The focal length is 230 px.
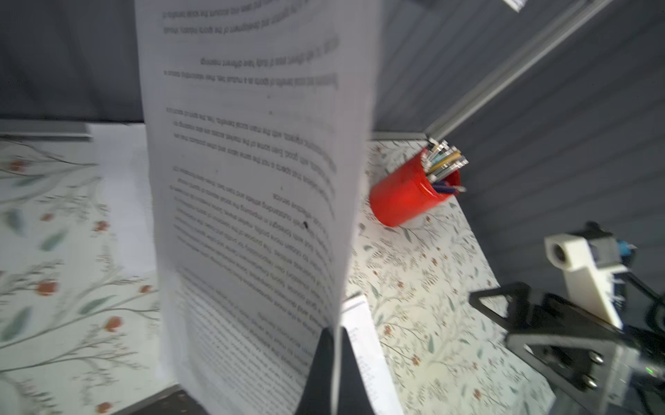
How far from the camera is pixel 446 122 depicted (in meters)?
0.740

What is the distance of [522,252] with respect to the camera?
63.7 centimetres

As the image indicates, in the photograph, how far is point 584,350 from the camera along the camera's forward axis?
209mm

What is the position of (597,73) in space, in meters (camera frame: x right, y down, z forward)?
(0.550, -0.261, 0.485)

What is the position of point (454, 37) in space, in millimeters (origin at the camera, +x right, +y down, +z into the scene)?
(235, -308, 451)

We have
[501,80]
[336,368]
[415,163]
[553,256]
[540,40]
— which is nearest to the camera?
[336,368]

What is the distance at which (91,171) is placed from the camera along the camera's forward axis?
12.13 inches

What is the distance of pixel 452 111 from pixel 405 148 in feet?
0.650

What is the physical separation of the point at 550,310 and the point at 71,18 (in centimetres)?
61.6

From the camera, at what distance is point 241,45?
9.8 centimetres

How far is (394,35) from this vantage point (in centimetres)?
39.7

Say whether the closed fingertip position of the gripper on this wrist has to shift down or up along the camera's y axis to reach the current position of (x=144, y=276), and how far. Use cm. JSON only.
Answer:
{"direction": "down", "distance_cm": 3.0}

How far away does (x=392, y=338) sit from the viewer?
424mm

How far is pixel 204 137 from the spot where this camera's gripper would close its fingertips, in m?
0.113

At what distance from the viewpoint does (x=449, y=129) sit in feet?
2.456

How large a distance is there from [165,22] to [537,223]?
78.8cm

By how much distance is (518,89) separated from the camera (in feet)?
1.946

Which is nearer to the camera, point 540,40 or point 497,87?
point 540,40

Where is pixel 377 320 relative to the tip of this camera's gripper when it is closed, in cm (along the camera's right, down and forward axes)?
(8.0, 14.0, 32.8)

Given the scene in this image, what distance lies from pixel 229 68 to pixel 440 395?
1.816 ft

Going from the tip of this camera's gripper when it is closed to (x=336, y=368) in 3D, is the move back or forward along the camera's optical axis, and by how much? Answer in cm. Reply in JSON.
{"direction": "back", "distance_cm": 2.3}

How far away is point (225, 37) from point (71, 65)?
13.00 inches

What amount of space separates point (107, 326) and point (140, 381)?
0.069 meters

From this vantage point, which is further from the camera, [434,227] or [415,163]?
[434,227]

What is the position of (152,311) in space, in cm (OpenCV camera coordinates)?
(-22.0, 11.9, 28.4)

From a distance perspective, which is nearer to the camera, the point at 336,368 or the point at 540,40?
the point at 336,368

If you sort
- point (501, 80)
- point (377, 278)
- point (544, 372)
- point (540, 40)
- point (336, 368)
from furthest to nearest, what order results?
point (501, 80), point (540, 40), point (377, 278), point (544, 372), point (336, 368)
